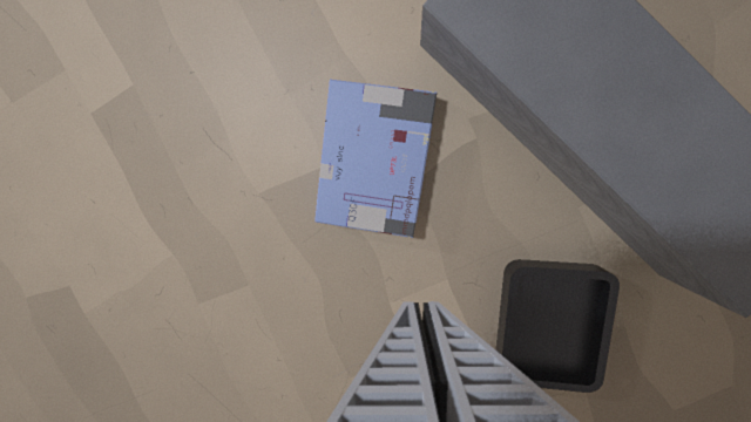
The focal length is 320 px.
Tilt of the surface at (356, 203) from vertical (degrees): 90
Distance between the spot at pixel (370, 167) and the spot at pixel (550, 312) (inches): 5
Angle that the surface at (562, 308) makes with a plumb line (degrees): 90
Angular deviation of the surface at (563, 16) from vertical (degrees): 90
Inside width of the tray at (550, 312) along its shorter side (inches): 2
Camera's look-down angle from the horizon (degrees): 78
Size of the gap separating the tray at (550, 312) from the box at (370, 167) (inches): 2
